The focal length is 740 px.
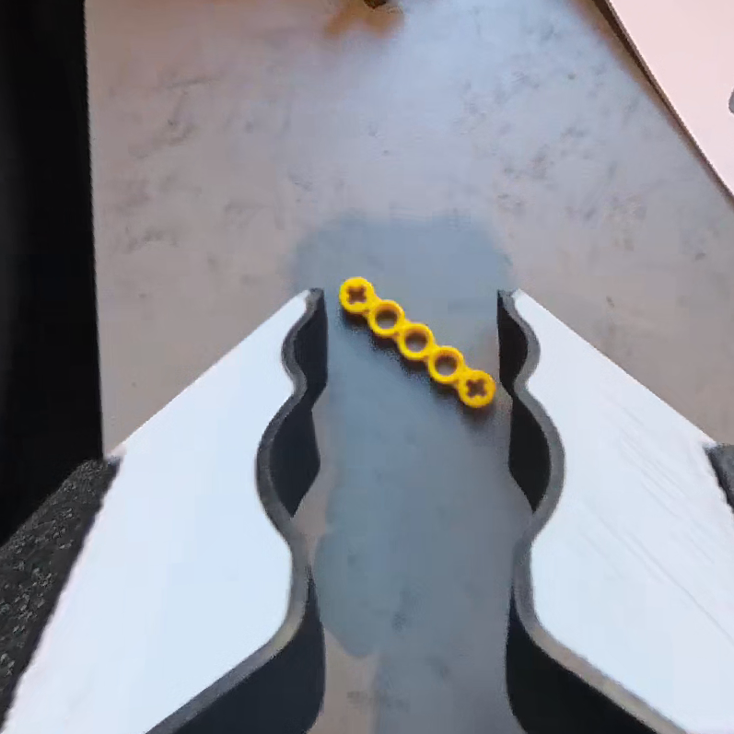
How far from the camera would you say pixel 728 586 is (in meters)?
0.074

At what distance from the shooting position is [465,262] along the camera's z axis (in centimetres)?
16.0

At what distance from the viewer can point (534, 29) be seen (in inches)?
6.61

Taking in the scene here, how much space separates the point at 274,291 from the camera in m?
0.164

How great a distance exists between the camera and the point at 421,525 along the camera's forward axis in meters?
0.152

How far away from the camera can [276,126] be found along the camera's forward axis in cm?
17.1

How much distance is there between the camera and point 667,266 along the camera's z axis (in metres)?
0.155
